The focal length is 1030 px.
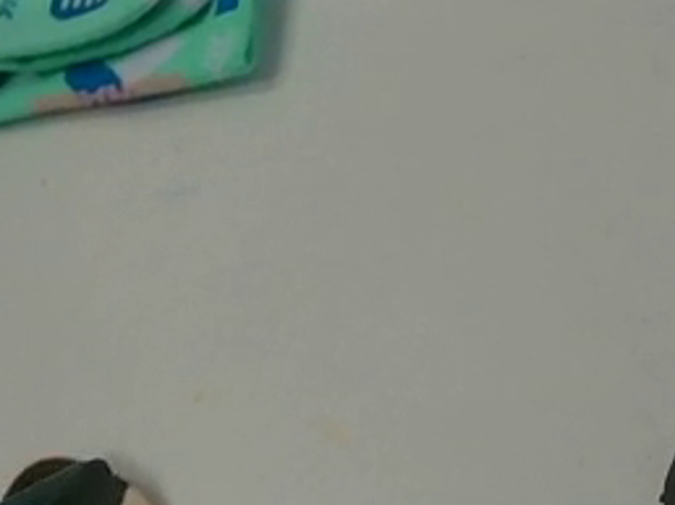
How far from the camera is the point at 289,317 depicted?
46.3 cm

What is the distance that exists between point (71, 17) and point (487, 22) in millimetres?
230

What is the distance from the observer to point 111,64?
22.63 inches

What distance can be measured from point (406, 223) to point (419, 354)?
68 mm

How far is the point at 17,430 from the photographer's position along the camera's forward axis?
487mm

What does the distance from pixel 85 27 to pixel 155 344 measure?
0.19 metres

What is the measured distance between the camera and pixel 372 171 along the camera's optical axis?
49.2 cm

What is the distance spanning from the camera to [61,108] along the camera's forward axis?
1.971 ft

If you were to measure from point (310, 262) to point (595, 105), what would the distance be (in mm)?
147

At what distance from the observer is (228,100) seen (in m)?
0.56

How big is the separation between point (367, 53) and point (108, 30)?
13.8 cm

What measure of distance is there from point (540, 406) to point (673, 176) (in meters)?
0.12

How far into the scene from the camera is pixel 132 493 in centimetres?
43.3

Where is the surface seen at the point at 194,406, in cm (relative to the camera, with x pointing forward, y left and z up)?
(45.7, 6.2, -6.9)

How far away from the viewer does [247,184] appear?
0.52 meters

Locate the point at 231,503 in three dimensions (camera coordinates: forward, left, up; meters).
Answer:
(0.423, 0.044, -0.104)

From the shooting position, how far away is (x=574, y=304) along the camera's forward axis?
1.355ft

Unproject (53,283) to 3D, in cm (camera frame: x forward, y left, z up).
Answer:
(53.1, 14.2, -1.7)
